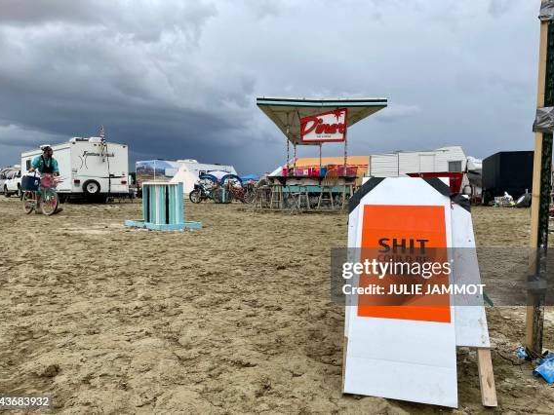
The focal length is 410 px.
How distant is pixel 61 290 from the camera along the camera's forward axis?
4.09 meters

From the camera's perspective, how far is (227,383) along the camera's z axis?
2266 mm

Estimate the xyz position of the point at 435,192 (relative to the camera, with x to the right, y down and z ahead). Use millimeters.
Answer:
(931, -89, 2414)

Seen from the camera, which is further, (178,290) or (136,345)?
(178,290)

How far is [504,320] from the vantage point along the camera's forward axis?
3395 millimetres

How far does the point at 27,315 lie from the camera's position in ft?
11.1

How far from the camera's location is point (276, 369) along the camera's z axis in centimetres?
243

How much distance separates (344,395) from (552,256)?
18.3 feet

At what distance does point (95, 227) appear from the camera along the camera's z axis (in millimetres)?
9266

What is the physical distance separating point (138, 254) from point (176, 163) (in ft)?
162

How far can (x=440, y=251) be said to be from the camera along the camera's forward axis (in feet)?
7.54

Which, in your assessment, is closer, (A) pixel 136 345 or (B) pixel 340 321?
(A) pixel 136 345

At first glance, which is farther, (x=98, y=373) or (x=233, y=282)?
(x=233, y=282)

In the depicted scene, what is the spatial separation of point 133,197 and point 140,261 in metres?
20.6

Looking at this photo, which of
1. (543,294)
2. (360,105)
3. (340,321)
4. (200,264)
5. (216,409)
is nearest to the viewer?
(216,409)

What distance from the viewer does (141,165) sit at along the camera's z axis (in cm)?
5366

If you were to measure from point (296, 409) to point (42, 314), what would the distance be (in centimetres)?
246

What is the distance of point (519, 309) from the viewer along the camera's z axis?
12.2ft

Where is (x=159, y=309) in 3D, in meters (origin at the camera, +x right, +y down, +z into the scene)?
(-1.01, 0.88, 3.55)

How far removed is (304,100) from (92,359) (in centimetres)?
1341

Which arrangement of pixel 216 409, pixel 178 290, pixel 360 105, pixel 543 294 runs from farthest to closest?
pixel 360 105 → pixel 178 290 → pixel 543 294 → pixel 216 409

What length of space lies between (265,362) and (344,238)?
584 centimetres

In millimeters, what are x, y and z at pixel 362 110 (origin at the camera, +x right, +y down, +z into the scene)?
(3204, -3644, 15430)
